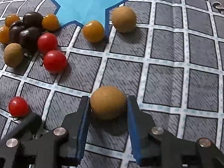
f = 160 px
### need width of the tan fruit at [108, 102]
~2.6 cm

